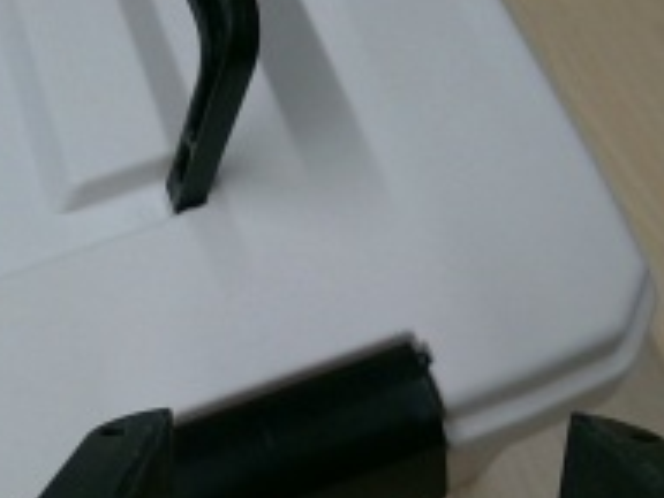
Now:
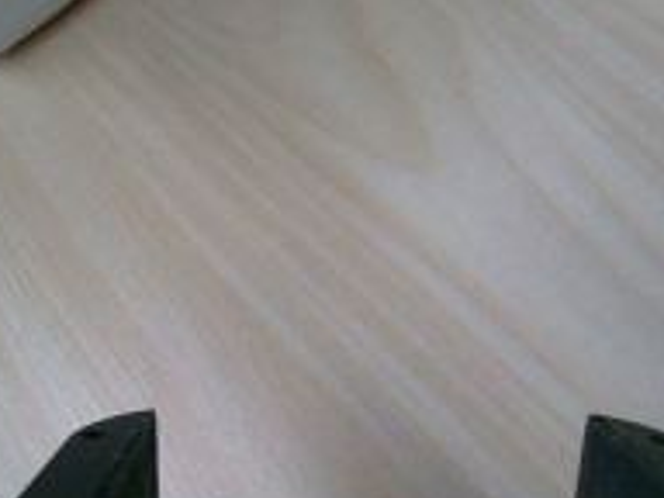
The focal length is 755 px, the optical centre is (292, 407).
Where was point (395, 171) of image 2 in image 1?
out of view
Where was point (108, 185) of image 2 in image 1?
out of view
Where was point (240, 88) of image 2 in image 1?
out of view
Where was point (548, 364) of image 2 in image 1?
out of view
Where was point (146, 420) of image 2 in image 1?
on the gripper
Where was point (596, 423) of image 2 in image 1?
on the gripper
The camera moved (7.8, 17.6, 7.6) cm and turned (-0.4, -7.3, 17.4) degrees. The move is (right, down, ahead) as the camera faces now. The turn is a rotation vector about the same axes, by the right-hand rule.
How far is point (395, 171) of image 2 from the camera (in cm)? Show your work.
Match in image 1: out of view, so can't triangulate
Estimated depth: about 16.8 cm
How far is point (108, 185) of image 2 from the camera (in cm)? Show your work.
Match in image 1: out of view, so can't triangulate
Estimated depth: about 19.0 cm
